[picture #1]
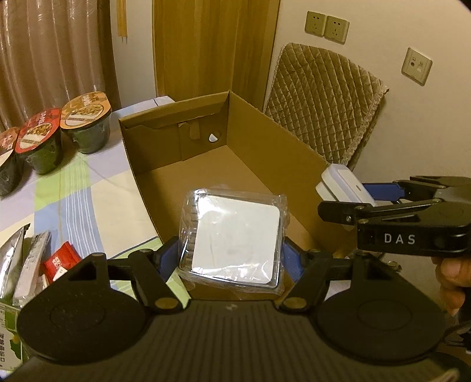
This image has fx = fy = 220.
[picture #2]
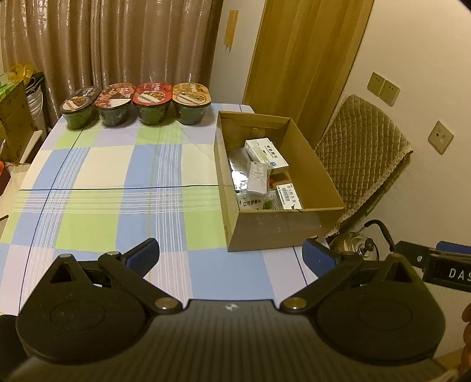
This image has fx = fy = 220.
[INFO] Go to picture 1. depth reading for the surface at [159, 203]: 14.0 in
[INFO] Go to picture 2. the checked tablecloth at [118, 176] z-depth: 19.9 in
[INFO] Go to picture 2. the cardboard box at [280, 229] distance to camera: 15.0 in
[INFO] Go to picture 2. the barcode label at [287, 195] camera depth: 18.6 in
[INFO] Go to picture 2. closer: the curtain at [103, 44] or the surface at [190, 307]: The surface at [190, 307]
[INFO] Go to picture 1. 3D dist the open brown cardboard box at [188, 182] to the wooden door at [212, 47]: 20.3 in
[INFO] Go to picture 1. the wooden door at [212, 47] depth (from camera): 24.7 in
